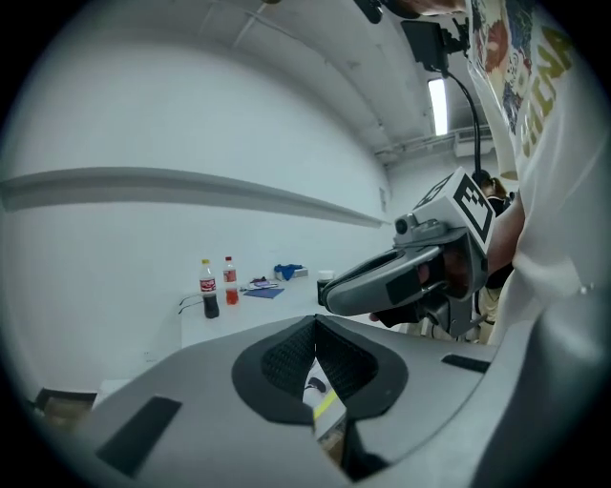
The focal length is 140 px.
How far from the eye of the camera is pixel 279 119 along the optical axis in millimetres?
1074

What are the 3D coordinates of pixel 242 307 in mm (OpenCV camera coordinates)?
(-323, 301, 622)

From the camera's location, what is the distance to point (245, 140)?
0.880m

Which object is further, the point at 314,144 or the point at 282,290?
the point at 314,144

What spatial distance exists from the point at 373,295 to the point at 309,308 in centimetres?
57.4

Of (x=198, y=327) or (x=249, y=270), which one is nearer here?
(x=198, y=327)

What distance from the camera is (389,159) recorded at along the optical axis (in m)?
2.909

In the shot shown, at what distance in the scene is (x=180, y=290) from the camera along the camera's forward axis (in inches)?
27.78

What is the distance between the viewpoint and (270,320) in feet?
1.665

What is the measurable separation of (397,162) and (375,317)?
4207mm

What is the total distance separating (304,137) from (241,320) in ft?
5.327

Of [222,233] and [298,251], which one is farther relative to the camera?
[298,251]

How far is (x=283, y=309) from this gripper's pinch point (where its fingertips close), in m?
0.565

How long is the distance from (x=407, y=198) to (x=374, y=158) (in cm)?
124.1

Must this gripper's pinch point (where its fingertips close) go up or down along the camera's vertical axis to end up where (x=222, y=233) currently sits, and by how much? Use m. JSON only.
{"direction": "up", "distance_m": 0.128}

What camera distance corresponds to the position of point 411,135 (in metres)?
2.202

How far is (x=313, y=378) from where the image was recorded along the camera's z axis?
23.5cm

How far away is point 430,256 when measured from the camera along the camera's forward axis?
8.8cm

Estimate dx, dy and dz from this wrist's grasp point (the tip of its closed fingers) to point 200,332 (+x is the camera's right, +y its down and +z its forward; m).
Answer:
(-0.390, 0.253, 0.276)

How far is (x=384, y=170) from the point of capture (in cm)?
314.6

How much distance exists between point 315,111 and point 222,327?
2.227 metres

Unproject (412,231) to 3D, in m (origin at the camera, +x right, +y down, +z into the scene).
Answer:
(0.103, -0.014, 0.126)

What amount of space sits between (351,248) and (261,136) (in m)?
1.785

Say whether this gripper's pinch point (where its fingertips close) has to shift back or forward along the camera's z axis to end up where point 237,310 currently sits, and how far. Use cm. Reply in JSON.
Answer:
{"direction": "forward", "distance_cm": 47.8}

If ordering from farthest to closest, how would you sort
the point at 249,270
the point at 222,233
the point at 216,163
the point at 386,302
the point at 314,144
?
1. the point at 314,144
2. the point at 249,270
3. the point at 222,233
4. the point at 216,163
5. the point at 386,302

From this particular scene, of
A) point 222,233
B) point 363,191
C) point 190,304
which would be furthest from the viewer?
point 363,191

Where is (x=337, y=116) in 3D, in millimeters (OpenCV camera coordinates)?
(427, -1975, 1770)
